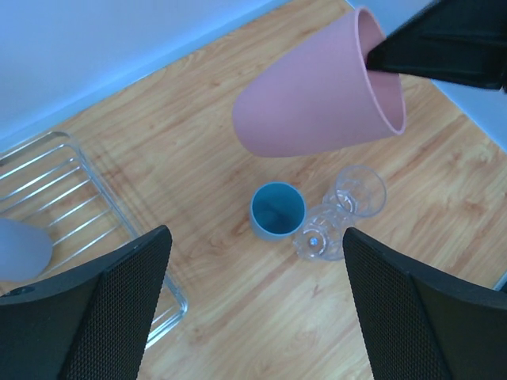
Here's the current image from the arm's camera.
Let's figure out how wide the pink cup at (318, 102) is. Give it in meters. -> 0.068
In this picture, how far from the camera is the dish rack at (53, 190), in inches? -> 19.5
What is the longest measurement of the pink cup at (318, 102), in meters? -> 0.103
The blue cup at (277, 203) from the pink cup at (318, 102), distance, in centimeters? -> 32.0
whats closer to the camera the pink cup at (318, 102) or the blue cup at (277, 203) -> pink cup
